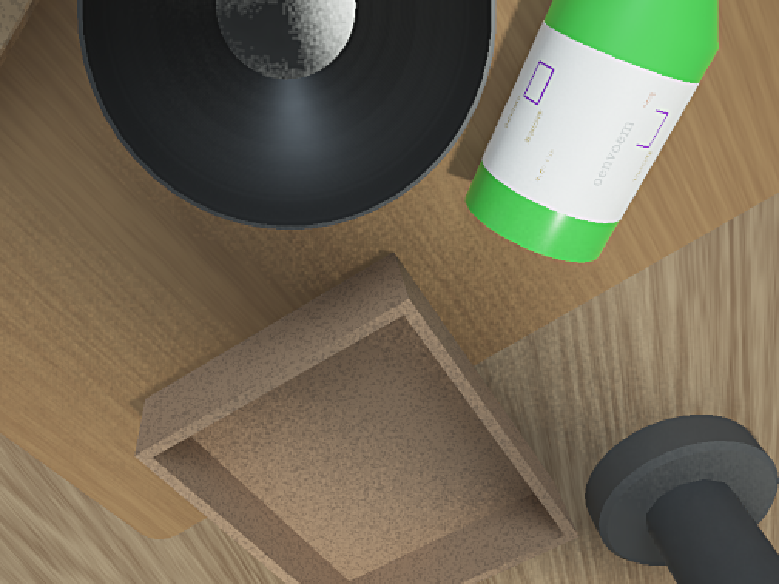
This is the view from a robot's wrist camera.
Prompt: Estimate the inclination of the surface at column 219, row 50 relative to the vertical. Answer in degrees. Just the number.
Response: 47

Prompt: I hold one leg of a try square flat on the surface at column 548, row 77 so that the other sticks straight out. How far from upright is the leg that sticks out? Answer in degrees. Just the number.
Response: 66

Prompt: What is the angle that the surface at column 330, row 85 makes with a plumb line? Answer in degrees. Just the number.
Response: 45

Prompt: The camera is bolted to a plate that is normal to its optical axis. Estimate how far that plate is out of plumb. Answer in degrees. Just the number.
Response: 56

